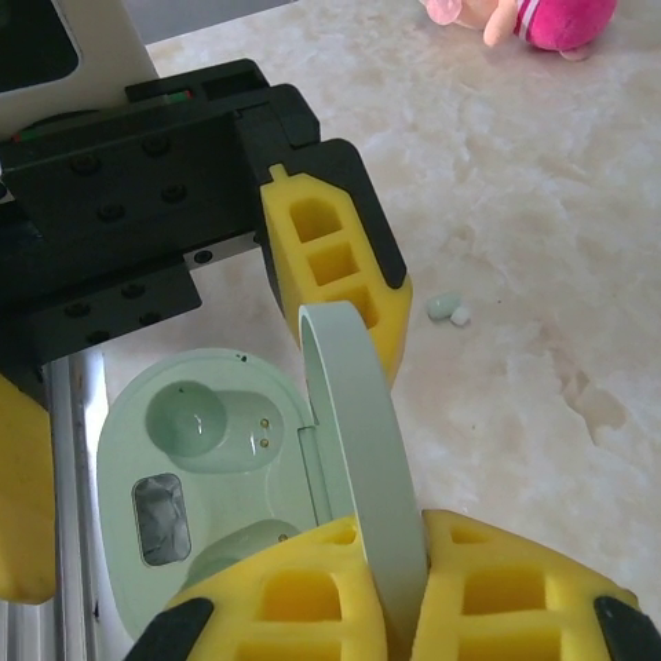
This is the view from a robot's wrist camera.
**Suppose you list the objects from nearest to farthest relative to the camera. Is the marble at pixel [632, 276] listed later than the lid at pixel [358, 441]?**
yes

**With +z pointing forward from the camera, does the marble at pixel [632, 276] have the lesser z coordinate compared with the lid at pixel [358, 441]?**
no

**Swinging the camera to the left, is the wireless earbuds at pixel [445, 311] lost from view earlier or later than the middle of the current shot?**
earlier

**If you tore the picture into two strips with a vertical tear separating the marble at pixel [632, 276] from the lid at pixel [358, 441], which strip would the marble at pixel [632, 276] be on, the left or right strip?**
right

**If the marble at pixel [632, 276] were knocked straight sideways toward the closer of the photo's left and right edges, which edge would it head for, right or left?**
right

